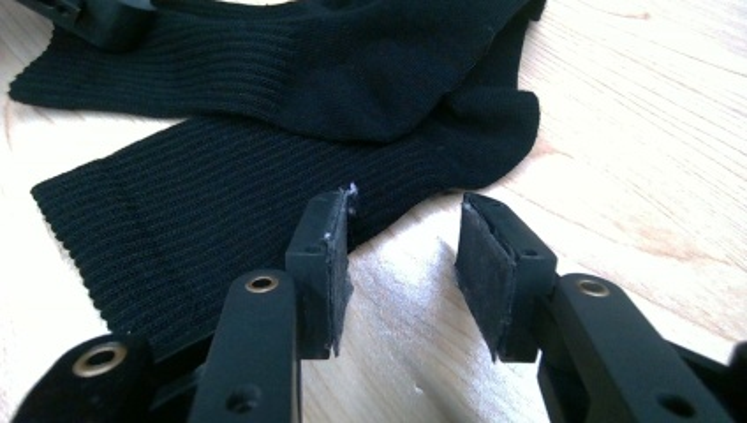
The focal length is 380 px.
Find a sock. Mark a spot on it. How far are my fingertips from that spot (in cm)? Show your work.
Where the fingertips would meet: at (402, 240), depth ≈ 11.2 cm
Sock: at (171, 215), depth ≈ 10.1 cm
Ahead = object depth − fingertip depth = 10.1 − 11.2 = -1.1 cm
Right of the fingertips ≈ -6.2 cm
Down from the fingertips ≈ -0.7 cm
Total distance = √(ahead² + right² + down²) = √((-1.1)² + (-6.2)² + (-0.7)²) = 6.3 cm
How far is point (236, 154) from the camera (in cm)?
11.2
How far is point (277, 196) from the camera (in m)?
0.10
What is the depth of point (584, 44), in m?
0.16
